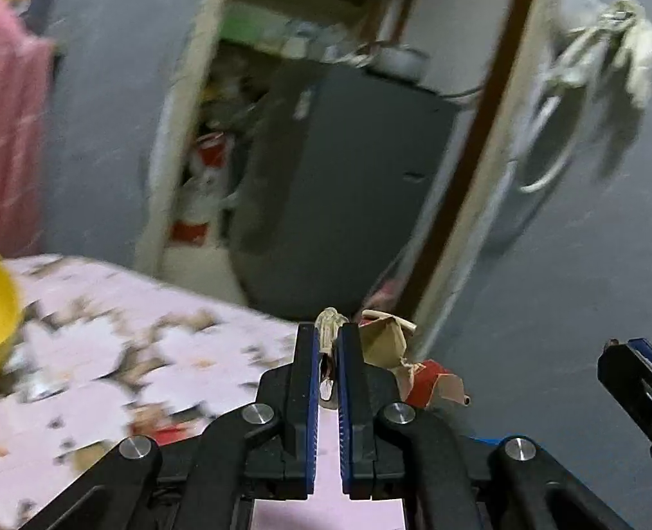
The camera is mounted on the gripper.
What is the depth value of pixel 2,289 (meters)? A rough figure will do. It's 0.25 meters away.
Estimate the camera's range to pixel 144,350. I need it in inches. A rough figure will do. Somewhere near 12 inches.
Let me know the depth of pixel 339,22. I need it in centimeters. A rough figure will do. It's about 177 centimeters away.
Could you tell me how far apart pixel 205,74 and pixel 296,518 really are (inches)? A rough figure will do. The distance is about 26 inches.
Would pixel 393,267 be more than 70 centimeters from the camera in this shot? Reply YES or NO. YES
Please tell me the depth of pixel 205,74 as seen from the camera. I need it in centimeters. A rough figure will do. That's 61 centimeters.
